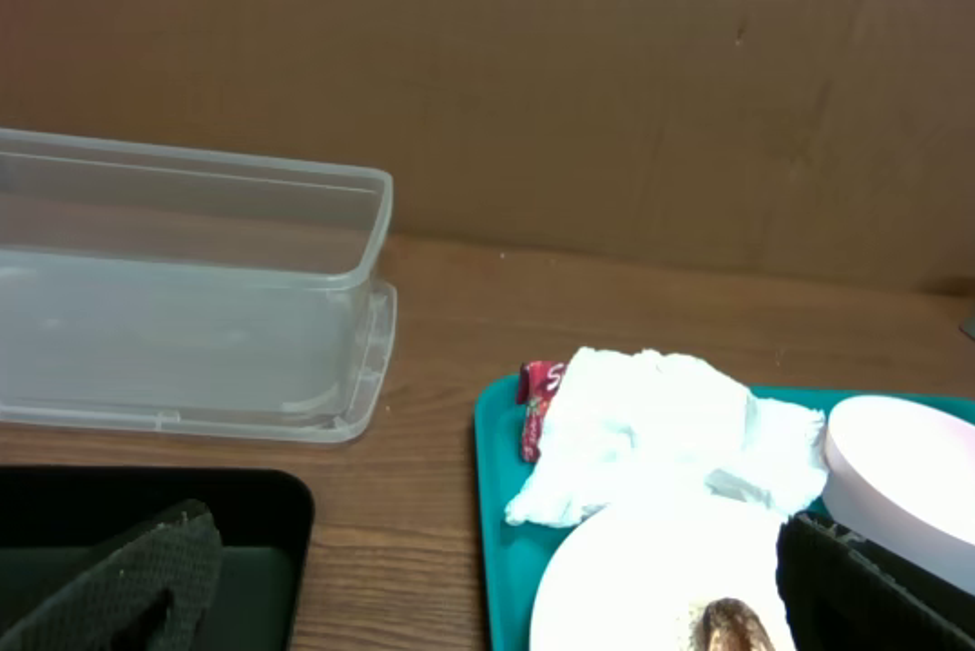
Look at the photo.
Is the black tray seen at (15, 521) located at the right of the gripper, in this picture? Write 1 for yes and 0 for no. 0
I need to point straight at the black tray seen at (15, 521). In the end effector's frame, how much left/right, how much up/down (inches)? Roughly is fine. 8 inches left and 4 inches down
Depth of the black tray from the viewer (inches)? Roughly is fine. 10 inches
